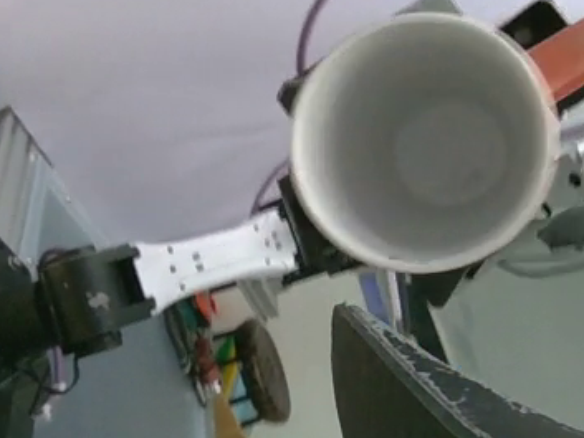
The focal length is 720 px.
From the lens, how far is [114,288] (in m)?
0.576

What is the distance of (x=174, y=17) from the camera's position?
0.756m

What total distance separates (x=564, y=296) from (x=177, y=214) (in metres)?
2.027

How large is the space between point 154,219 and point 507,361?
1.925 meters

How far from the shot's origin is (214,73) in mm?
812

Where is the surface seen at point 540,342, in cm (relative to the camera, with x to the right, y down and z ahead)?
(83.0, 42.0, 257.5)

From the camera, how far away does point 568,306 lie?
2.614 meters

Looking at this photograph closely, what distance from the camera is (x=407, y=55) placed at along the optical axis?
243 mm

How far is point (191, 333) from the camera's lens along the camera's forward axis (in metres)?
1.121

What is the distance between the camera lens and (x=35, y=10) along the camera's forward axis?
28.44 inches

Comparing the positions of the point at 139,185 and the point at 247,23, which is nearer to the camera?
the point at 247,23

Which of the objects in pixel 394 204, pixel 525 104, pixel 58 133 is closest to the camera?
pixel 525 104

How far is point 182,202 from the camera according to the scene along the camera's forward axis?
0.938 meters

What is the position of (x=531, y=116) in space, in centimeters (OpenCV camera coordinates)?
(7.3, -3.2, 23.1)

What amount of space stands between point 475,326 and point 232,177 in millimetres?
1952

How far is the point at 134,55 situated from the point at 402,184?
58.1 centimetres

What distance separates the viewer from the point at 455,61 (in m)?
0.241

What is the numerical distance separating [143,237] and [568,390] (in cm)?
191.8

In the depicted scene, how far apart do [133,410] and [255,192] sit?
317mm

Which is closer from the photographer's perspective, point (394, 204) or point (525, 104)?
point (525, 104)

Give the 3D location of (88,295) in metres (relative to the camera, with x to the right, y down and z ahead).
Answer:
(-0.165, 0.061, 0.561)

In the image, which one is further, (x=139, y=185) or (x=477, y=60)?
(x=139, y=185)

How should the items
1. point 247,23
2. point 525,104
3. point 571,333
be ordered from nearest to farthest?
1. point 525,104
2. point 247,23
3. point 571,333
